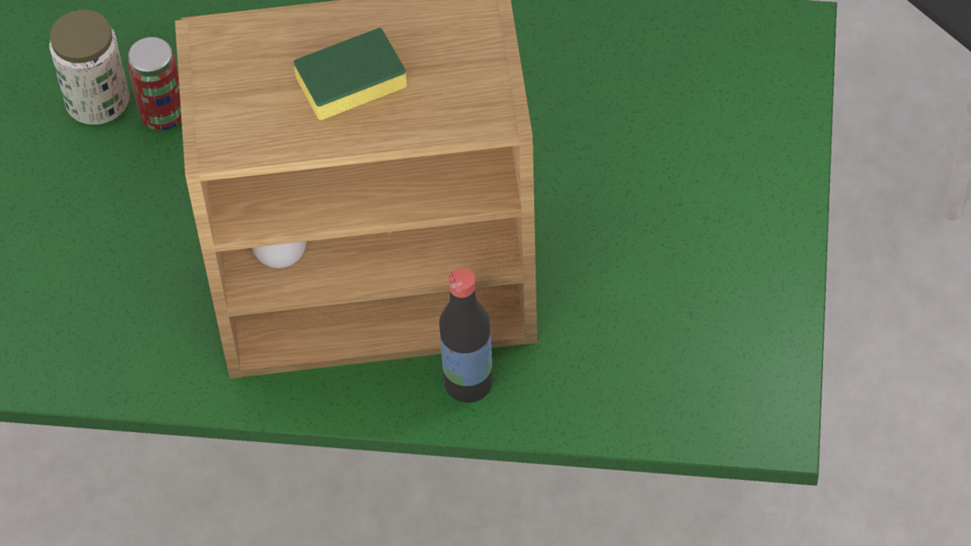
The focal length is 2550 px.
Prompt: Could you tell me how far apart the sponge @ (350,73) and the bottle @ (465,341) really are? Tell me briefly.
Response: Best guess: 1.2 ft.

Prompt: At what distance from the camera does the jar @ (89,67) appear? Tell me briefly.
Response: Approximately 10.7 ft.

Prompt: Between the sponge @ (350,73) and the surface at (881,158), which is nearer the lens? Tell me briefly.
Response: The sponge @ (350,73) is nearer the lens.

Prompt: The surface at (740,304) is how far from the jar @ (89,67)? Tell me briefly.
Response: ~2.9 ft

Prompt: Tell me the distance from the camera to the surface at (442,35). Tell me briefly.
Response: The depth is 9.5 ft.

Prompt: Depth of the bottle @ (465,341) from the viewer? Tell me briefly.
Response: The bottle @ (465,341) sits about 9.8 ft away.

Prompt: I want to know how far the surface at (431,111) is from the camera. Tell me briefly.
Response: 9.3 ft, roughly.

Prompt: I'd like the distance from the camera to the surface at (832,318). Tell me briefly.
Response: 13.6 ft from the camera.

